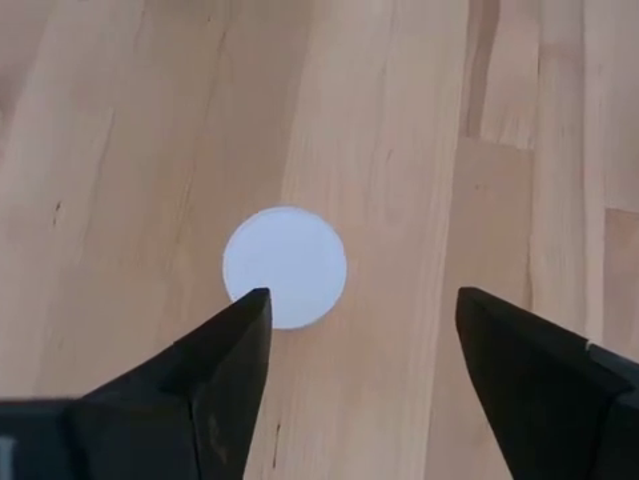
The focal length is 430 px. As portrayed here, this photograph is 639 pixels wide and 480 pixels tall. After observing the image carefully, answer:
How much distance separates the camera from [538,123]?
255 millimetres

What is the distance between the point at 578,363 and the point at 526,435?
0.018 metres

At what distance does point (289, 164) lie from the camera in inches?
9.05

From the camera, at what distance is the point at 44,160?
21.4 cm

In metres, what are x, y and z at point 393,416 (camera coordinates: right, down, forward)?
(0.036, 0.087, 0.211)

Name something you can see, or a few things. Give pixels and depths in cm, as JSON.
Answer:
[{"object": "white cap", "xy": [284, 266], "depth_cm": 15.5}]

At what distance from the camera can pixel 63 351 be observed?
19.8 cm

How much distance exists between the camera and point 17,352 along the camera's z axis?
195 mm

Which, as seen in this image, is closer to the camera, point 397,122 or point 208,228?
point 208,228

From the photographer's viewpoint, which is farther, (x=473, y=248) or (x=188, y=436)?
(x=473, y=248)

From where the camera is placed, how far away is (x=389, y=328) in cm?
21.9

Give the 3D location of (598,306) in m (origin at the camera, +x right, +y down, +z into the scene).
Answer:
(0.155, 0.037, 0.236)

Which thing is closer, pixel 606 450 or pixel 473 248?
pixel 606 450

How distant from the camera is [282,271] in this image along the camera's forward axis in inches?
6.09

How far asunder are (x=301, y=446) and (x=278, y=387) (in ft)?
0.095

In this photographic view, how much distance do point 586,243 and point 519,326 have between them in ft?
0.657

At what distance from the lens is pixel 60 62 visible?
22.6 cm

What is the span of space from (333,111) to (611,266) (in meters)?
0.181
